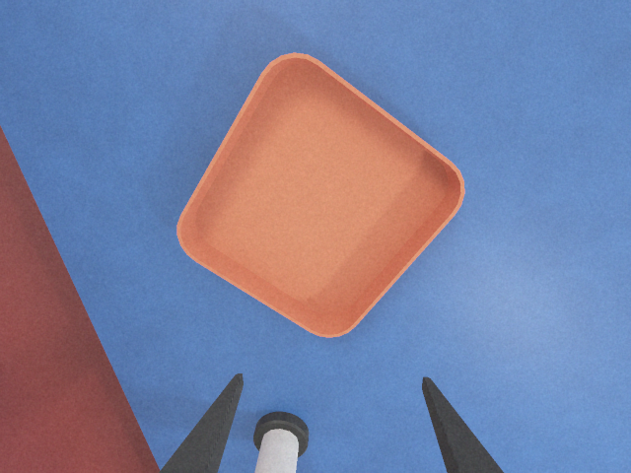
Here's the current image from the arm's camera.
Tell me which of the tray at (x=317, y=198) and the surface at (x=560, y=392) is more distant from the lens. Farther: the surface at (x=560, y=392)
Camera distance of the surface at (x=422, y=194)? The depth is 419 mm.
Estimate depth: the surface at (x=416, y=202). Estimated at 423 mm.
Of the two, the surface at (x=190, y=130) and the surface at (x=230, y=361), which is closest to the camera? The surface at (x=190, y=130) is nearer.
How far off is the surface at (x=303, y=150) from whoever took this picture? The surface at (x=303, y=150) sits about 410 mm away.
